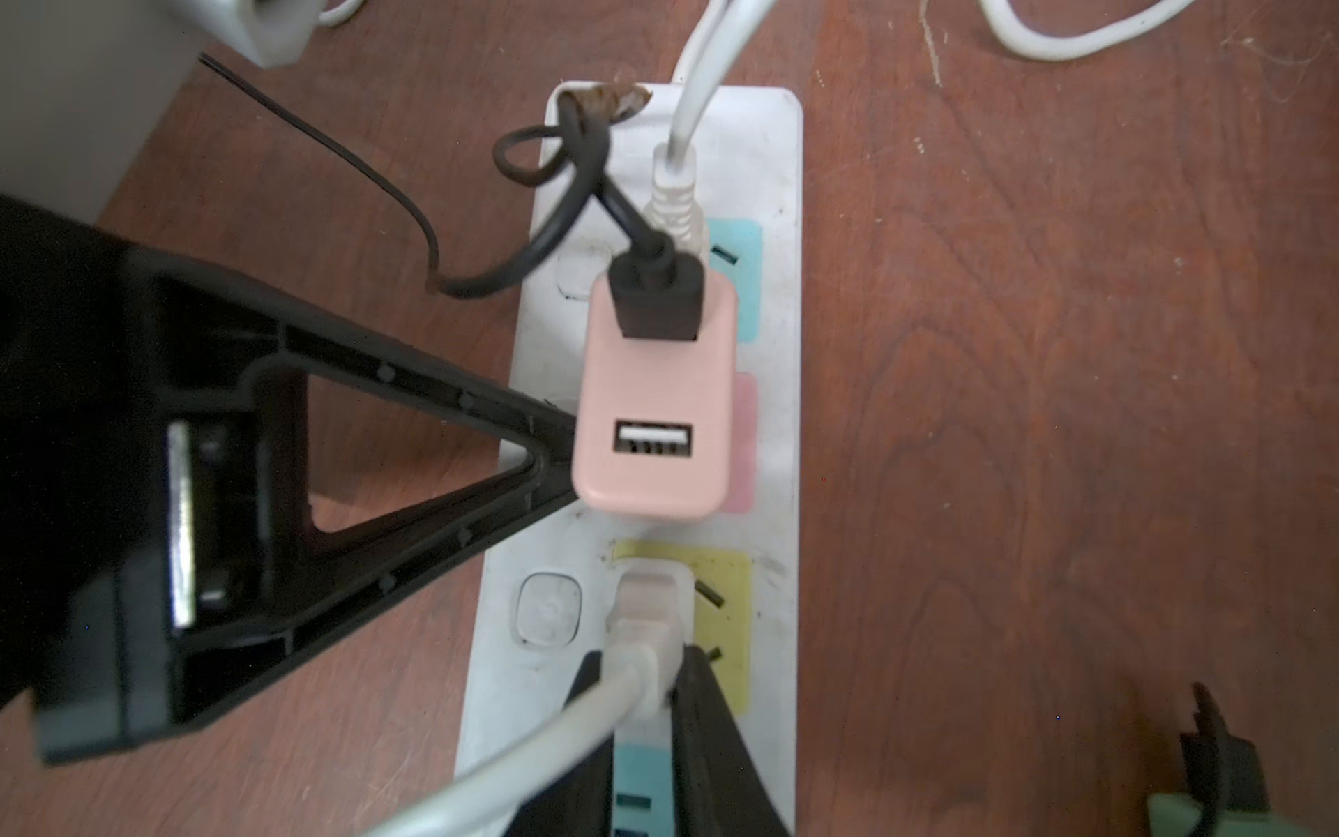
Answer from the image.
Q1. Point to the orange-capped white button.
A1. I don't see the orange-capped white button anywhere in the frame.

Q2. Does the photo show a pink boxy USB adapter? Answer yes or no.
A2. yes

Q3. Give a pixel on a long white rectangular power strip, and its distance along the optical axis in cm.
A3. (778,363), 12.5 centimeters

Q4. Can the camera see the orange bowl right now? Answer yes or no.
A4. no

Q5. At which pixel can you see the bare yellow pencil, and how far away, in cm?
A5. This photo doesn't show any bare yellow pencil.

